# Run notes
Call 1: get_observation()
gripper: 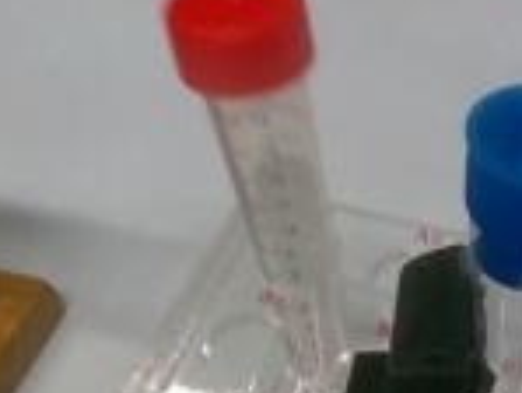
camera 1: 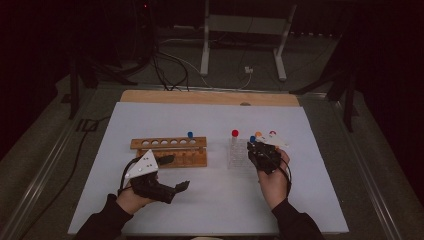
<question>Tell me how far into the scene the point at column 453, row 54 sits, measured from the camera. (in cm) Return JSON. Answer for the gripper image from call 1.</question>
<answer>{"value_cm": 30.8}</answer>
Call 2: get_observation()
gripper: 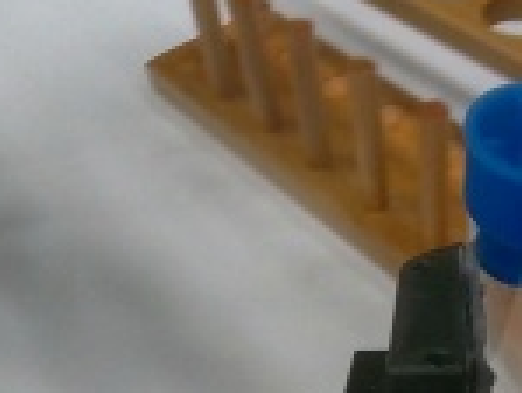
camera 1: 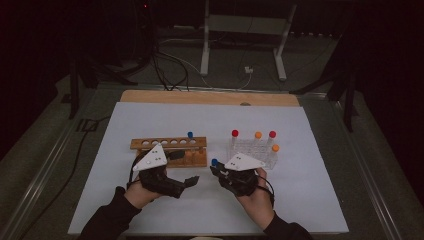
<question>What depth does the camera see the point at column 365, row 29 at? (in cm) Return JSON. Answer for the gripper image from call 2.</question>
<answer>{"value_cm": 38.2}</answer>
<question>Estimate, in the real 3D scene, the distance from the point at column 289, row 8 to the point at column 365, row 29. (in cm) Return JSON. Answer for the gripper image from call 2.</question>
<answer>{"value_cm": 4.4}</answer>
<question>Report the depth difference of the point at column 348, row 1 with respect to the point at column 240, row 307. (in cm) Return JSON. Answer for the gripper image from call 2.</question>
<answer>{"value_cm": 13.4}</answer>
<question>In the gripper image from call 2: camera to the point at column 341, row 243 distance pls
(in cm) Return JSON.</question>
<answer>{"value_cm": 28.3}</answer>
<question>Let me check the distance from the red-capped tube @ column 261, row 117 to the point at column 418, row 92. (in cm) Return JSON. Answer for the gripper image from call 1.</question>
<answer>{"value_cm": 18.4}</answer>
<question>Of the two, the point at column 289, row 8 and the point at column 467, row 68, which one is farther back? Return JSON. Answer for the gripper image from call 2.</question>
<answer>{"value": "point at column 289, row 8"}</answer>
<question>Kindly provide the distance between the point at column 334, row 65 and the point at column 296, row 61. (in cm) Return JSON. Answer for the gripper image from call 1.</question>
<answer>{"value_cm": 20.1}</answer>
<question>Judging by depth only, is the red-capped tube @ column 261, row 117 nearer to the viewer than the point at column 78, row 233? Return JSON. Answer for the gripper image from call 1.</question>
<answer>{"value": true}</answer>
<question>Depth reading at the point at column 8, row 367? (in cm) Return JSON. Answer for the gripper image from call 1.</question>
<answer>{"value_cm": 22.8}</answer>
